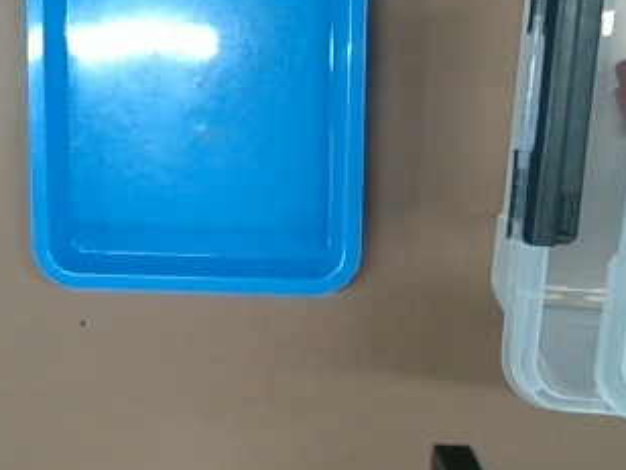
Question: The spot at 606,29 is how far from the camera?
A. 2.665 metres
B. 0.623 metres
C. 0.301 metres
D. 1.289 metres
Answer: B. 0.623 metres

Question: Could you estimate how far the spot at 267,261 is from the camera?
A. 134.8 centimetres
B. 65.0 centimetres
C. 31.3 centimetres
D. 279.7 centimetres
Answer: B. 65.0 centimetres

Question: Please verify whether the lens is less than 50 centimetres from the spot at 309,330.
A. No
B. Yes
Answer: A. No

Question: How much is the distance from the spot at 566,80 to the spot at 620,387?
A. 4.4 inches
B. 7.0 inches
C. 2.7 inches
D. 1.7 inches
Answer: B. 7.0 inches

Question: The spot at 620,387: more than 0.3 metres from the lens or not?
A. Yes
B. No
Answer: A. Yes

